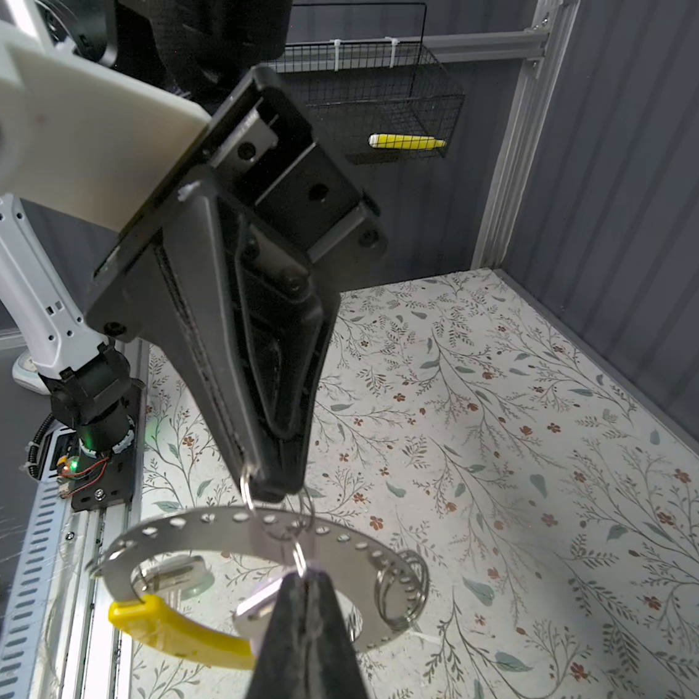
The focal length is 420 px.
Do we move right or left to line up with the yellow segment at pixel 174,630? Format: JSON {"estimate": "left"}
How far must the end effector move forward until its tips are level with the yellow segment at pixel 174,630? In cm, please. Format: JSON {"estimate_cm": 1.9}
